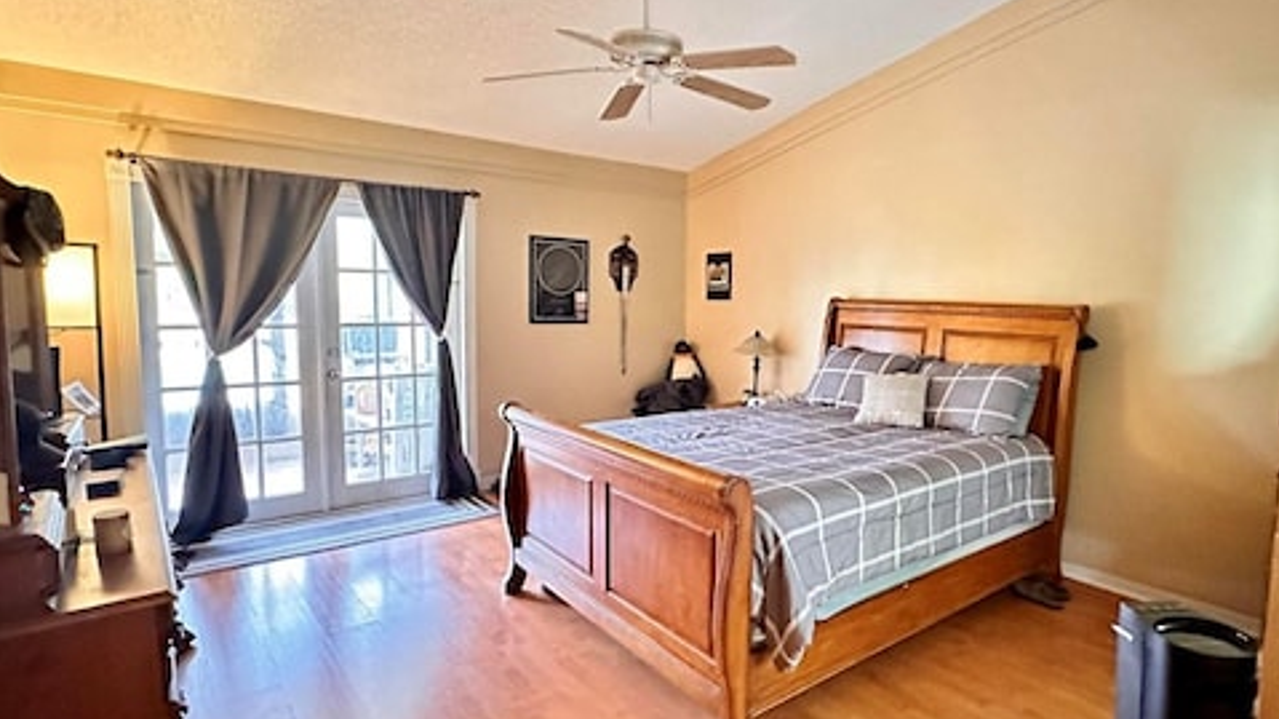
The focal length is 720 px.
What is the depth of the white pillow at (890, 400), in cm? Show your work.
Endpoints: (858, 406), (926, 405)
True size ~ 34.6 cm
Size in the image = sqrt((926 - 858)**2 + (406 - 405)**2) = 68 px
Distance = focal length * true size / size in the image = 720 * 34.6 / 68 = 366.4 cm
